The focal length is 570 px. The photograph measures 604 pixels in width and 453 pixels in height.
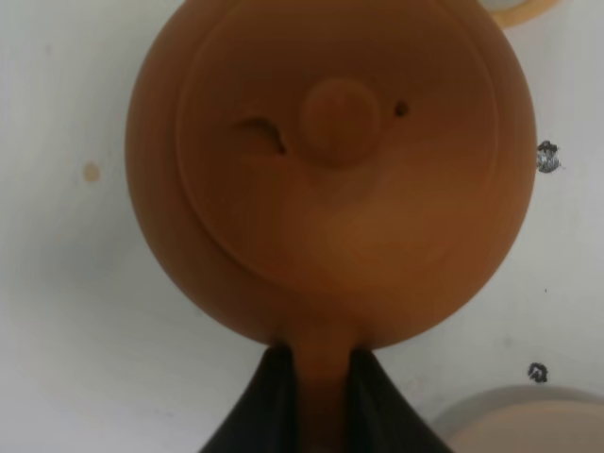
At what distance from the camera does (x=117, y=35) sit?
0.244m

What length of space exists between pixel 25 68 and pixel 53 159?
4.3cm

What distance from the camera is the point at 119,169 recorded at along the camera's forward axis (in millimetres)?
256

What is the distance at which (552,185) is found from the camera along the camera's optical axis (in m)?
0.200

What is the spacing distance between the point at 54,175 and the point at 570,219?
0.220m

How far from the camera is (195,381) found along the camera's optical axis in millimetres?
264

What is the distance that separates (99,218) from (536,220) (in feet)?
0.610

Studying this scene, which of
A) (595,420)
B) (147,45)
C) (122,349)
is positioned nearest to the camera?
(595,420)

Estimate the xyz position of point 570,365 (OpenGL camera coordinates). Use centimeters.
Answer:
(9.7, -5.1, -21.0)

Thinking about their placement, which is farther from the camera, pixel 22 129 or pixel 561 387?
pixel 22 129

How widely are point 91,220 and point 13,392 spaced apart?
0.112 metres

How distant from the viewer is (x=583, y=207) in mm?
198

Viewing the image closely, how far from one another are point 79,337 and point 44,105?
4.38 inches

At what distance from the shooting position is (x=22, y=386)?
0.990ft

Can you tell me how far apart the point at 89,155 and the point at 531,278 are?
0.193 metres

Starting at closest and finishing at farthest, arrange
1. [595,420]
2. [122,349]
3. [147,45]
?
[595,420]
[147,45]
[122,349]

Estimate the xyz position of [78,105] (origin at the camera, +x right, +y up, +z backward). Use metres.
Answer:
(-0.099, 0.053, -0.257)

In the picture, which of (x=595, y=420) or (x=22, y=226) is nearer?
(x=595, y=420)

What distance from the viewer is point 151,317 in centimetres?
26.6

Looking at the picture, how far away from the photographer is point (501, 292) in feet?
0.698

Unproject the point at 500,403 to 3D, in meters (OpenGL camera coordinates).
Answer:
(0.075, -0.067, -0.218)

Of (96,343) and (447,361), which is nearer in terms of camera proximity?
(447,361)

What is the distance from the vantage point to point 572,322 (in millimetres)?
207
